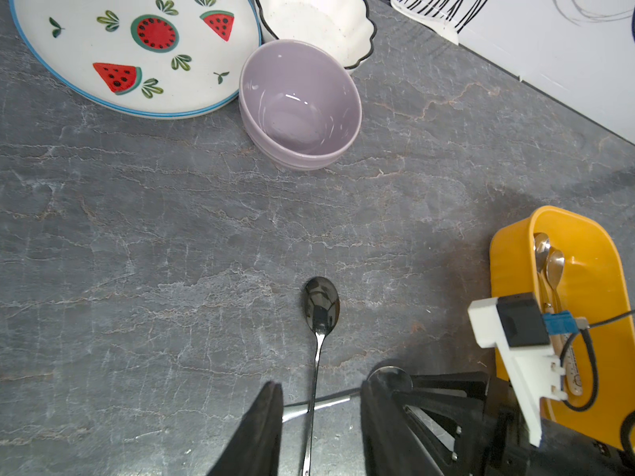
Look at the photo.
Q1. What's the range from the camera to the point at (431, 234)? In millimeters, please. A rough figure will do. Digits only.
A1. 335

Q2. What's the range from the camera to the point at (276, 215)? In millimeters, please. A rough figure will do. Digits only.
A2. 277

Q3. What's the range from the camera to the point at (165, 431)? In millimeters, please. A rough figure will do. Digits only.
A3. 209

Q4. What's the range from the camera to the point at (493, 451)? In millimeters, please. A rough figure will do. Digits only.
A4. 190

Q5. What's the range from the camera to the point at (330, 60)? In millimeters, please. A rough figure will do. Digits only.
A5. 261

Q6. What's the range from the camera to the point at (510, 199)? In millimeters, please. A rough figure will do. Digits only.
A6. 398

